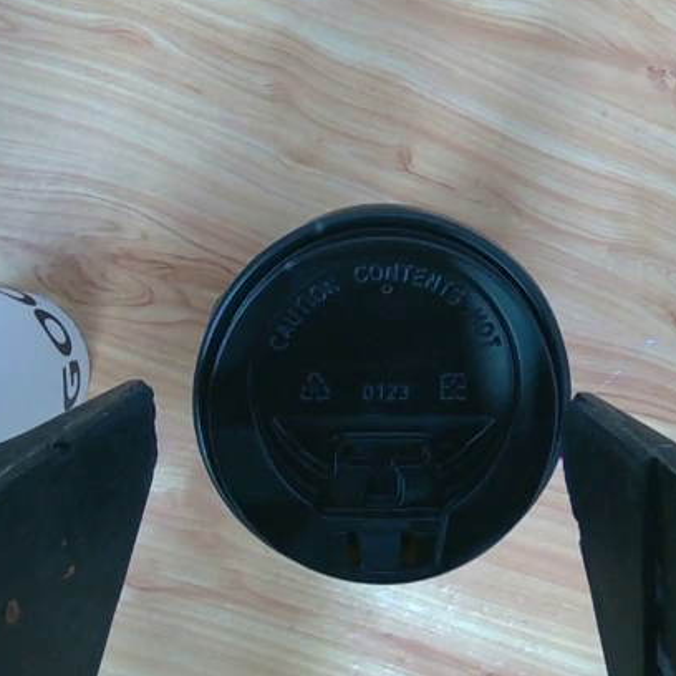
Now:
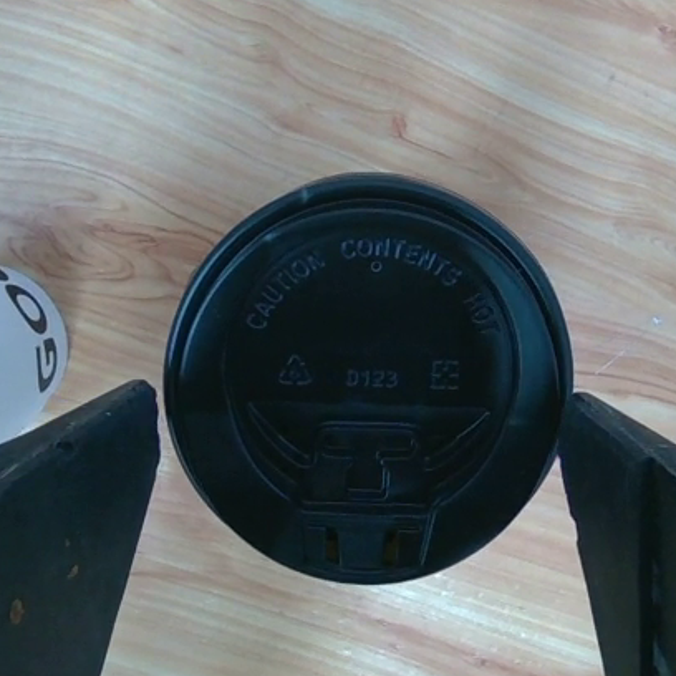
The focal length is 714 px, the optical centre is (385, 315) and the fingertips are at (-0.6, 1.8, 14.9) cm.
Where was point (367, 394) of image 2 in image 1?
[381, 406]
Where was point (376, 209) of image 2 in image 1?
[387, 237]
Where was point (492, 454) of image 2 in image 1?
[498, 459]
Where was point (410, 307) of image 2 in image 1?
[420, 324]
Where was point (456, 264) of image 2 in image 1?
[459, 285]
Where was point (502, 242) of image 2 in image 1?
[504, 266]
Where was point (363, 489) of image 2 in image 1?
[381, 496]
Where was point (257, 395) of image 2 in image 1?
[281, 410]
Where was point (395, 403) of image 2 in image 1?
[407, 414]
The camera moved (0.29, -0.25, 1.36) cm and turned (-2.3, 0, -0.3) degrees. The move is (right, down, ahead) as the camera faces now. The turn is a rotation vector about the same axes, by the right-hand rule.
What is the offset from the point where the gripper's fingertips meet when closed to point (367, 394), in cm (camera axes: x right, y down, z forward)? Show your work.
Match in image 1: (381, 406)
Lens distortion: small
Corrected for the turn = (381, 406) rotated by (2.3, 0, 0.3) degrees = (381, 377)
Parallax in y = 377 - 394 = -17 px
Pixels from centre = 377 - 315 = 62 px
Depth = (focal length * move down - pixels from centre * move ahead) / parallax = (714 * (-0.25) - 62 * 1.36) / (-17) = (-178.5 - 84.32) / (-17) = -262.82 / (-17) = 15.5 cm
Right of the camera = (x - centre x) * depth / focal length = (367 - 385) * 15.5 / 714 = -0.4 cm
Down from the camera = (y - centre y) * depth / focal length = (394 - 315) * 15.5 / 714 = 1.7 cm
From the fingertips = (right, down, depth) - fingertips = (-0.4, 1.7, 15.5) - (-0.6, 1.8, 14.9) = (0.2, -0.1, 0.6) cm
Between the fingers? yes
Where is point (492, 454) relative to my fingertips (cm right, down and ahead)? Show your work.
Match in image 1: (498, 459)
Lens distortion: small
Corrected for the turn = (498, 459) rotated by (2.3, 0, 0.3) degrees = (497, 430)
Parallax in y = 430 - 454 = -24 px
Pixels from centre = 430 - 315 = 115 px
Depth = (focal length * move down - pixels from centre * move ahead) / parallax = (714 * (-0.25) - 115 * 1.36) / (-24) = (-178.5 - 156.4) / (-24) = -334.9 / (-24) = 14.0 cm
Right of the camera = (x - centre x) * depth / focal length = (492 - 385) * 14.0 / 714 = 2.1 cm
Down from the camera = (y - centre y) * depth / focal length = (454 - 315) * 14.0 / 714 = 2.7 cm
From the fingertips = (right, down, depth) - fingertips = (2.1, 2.7, 14.0) - (-0.6, 1.8, 14.9) = (2.7, 0.9, -0.9) cm
Between the fingers? maybe
